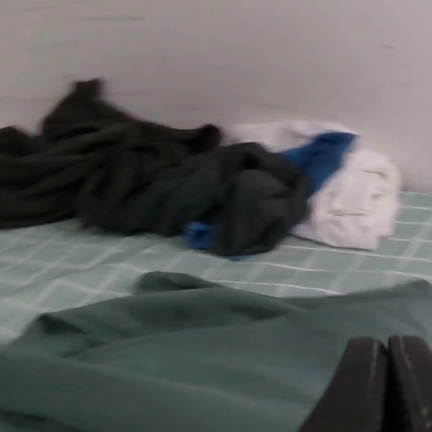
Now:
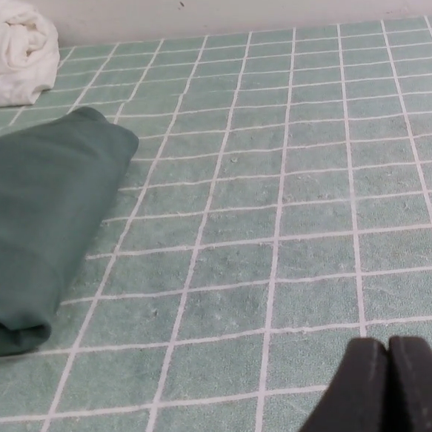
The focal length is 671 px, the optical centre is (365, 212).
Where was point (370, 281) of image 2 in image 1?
out of view
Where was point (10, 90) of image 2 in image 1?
[356, 235]
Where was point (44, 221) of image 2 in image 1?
hidden
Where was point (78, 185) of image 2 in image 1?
hidden
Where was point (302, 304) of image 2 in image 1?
out of view
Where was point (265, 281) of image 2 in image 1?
out of view
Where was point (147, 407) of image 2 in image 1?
out of view
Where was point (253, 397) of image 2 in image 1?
out of view
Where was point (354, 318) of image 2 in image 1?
out of view
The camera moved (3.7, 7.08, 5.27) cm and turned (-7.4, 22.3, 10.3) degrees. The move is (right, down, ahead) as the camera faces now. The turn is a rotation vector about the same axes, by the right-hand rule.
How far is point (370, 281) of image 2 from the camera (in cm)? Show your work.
Same point in image 1: out of view, so can't triangulate
Estimated depth ≈ 37.2 cm
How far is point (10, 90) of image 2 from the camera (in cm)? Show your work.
Same point in image 1: (356, 235)
Lens distortion: small
Without the rotation = (356, 235) rotated by (7.4, -22.3, -10.3) degrees = (76, 172)
Parallax in y = 172 - 90 = 82 px
Pixels from centre = 172 - 212 = -40 px
Depth = (focal length · move down - pixels from centre · move ahead) / parallax = (671 · 7.08 - (-40) · 5.27) / 82 = (4750.68 - (-210.8)) / 82 = 4961.48 / 82 = 60.5 cm
